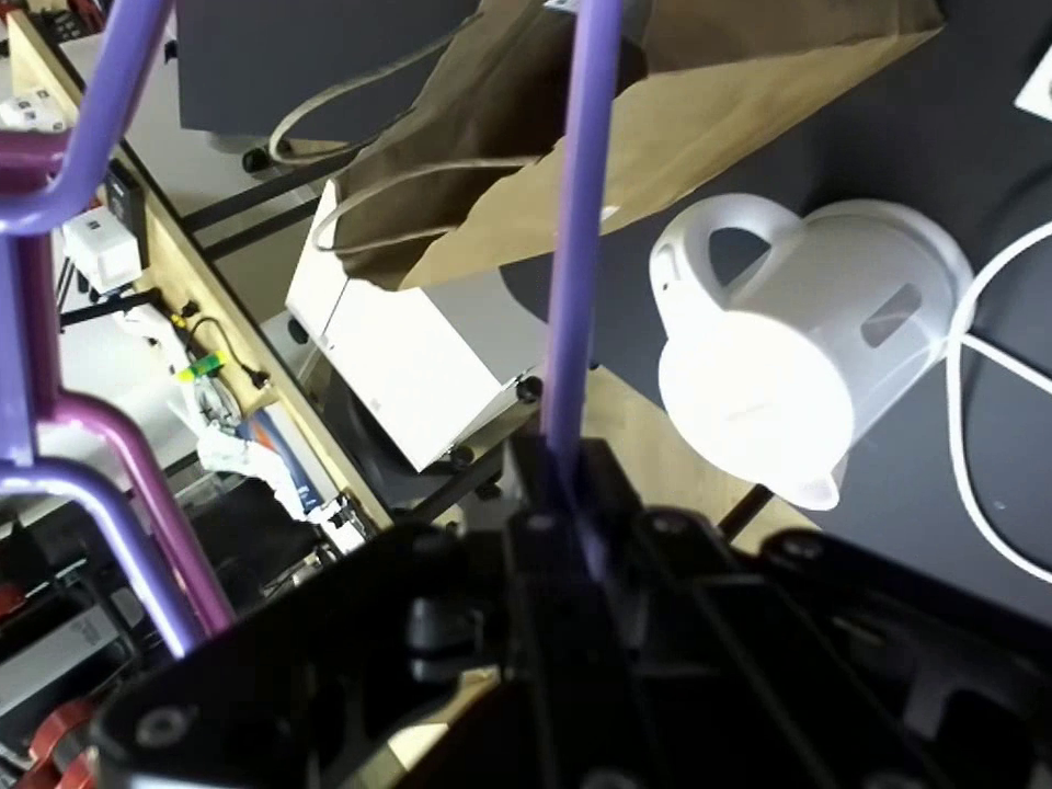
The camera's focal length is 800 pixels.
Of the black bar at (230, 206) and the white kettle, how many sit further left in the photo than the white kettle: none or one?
One
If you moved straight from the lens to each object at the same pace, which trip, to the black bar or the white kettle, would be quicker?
The white kettle
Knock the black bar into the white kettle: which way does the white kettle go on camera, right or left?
Right
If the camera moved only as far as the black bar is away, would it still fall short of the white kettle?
No
